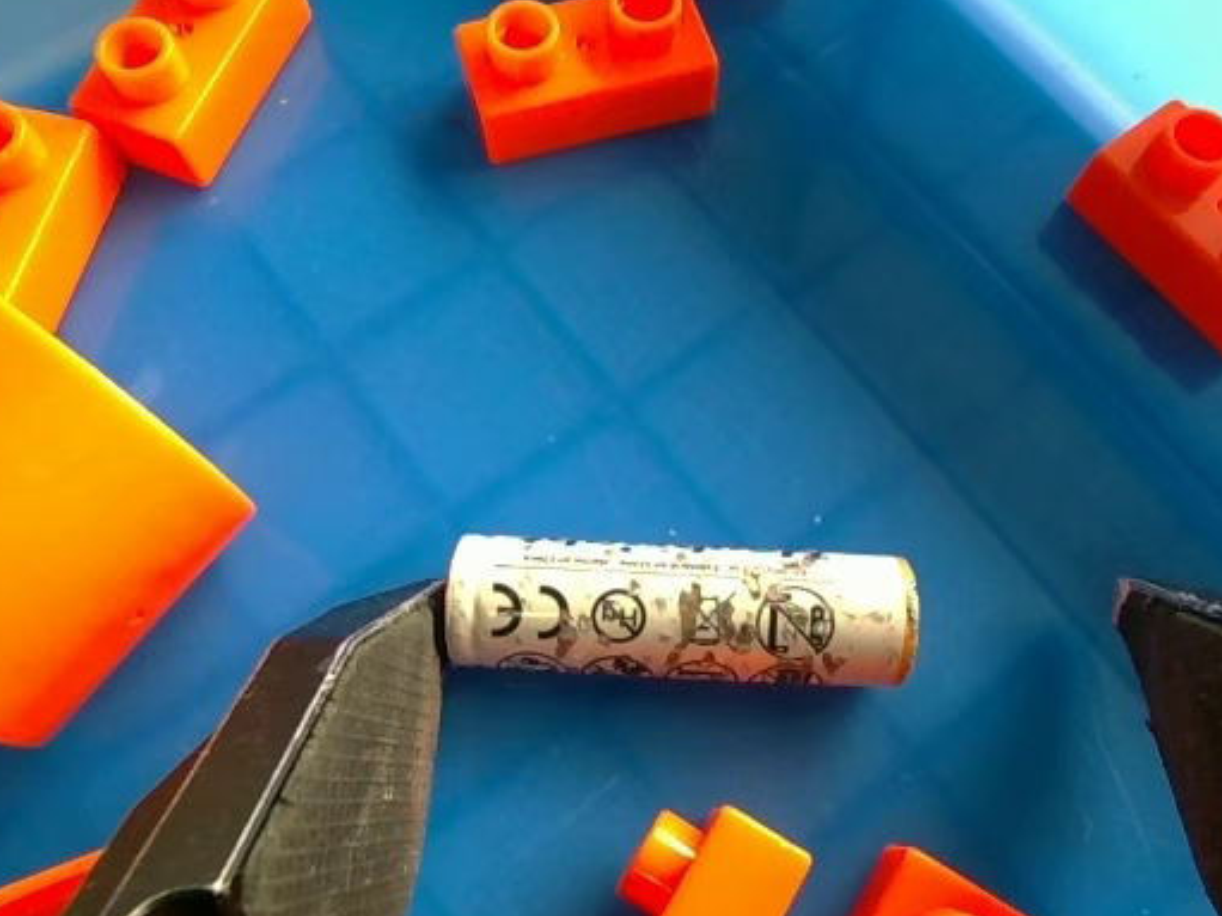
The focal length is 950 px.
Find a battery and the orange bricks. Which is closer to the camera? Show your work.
Battery: pixel (682, 615), depth ≈ 9.7 cm
Orange bricks: pixel (587, 60), depth ≈ 12.5 cm
Depths: 9.7 < 12.5
Answer: battery
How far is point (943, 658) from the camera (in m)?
0.111
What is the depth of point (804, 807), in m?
0.105
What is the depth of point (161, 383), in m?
0.118
